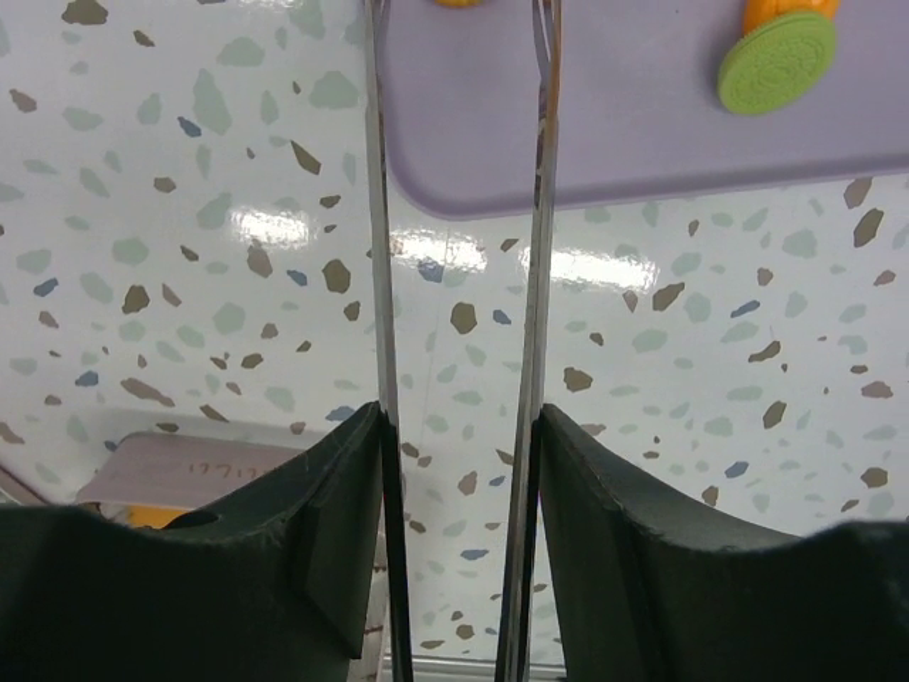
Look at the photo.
Question: The lilac tray at x=648, y=134 sits on which side of the fingers, left or right? Answer in a sentence.
Answer: That's right.

Question: how far ahead along the gripper direction is the lilac tray at x=648, y=134
Tell me briefly.
Answer: About 16.2 cm.

